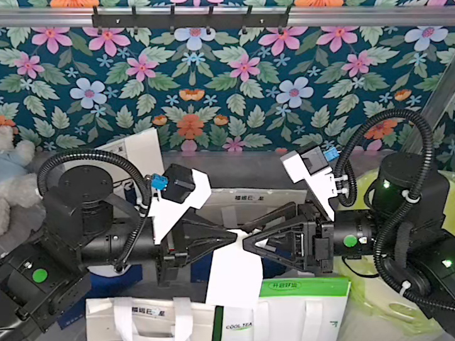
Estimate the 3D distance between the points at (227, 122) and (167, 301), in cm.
62.6
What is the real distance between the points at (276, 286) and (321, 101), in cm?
61.4
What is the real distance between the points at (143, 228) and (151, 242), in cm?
1.9
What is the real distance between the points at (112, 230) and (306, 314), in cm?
37.4
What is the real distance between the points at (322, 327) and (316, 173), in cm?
30.7
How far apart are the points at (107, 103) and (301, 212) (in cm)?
70.8
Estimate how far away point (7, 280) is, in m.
0.478
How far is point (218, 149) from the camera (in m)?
1.260
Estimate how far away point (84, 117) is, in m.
1.179
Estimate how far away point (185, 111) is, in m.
1.164
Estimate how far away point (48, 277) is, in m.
0.477
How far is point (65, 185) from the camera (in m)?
0.473
